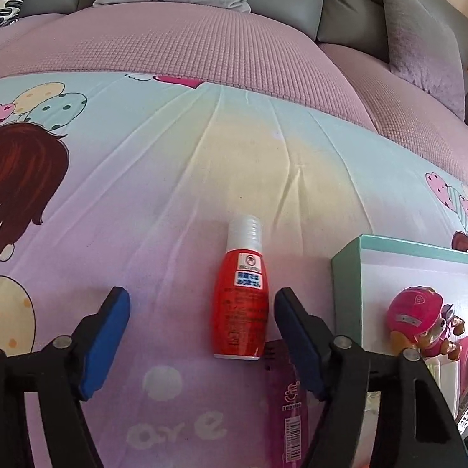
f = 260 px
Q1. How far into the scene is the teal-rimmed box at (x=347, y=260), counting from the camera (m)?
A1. 0.124 m or so.

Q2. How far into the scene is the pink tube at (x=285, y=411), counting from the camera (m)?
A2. 0.094 m or so.

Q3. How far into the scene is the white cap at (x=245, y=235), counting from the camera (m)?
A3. 0.132 m or so.

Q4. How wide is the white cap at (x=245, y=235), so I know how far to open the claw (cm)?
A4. I'd say 1.8 cm.

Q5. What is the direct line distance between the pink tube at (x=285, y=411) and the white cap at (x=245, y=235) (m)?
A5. Roughly 0.093 m in a straight line.

